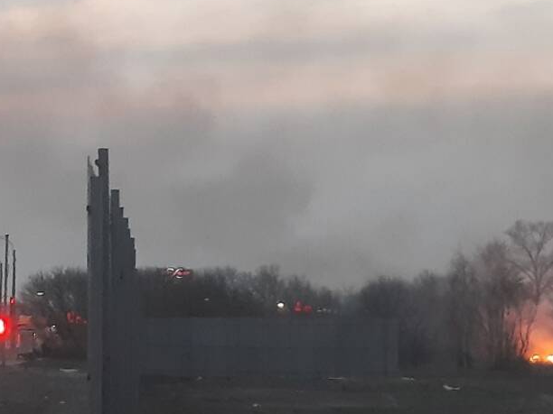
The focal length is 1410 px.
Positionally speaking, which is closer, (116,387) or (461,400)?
(116,387)

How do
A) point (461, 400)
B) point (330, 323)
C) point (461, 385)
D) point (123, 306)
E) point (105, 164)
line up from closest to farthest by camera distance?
1. point (105, 164)
2. point (123, 306)
3. point (461, 400)
4. point (461, 385)
5. point (330, 323)

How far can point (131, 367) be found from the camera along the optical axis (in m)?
23.2

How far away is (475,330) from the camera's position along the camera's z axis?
71.7m

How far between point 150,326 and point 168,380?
6.67 metres

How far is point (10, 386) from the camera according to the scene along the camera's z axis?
142ft

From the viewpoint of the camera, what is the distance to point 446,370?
2771 inches

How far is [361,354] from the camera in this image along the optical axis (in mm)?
63897

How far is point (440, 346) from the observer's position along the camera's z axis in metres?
74.4

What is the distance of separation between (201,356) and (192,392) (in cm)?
2125

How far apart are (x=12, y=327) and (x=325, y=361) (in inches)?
629

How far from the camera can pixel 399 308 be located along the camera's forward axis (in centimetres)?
7987

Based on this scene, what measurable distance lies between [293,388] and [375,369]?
12.5m

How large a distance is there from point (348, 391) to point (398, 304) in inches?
1175

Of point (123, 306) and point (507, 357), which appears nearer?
point (123, 306)

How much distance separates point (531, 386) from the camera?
50544mm

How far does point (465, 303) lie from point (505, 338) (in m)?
3.05

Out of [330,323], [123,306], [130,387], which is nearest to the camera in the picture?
[123,306]

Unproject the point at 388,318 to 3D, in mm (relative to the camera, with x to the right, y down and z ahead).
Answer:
(5672, 5654, 71356)

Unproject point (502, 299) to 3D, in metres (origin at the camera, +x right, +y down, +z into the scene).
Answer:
(11.40, 4.69, 71.36)

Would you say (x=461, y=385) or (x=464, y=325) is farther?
(x=464, y=325)

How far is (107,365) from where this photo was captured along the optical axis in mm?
13674

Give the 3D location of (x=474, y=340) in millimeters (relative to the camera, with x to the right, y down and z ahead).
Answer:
(10001, 6747, 71397)
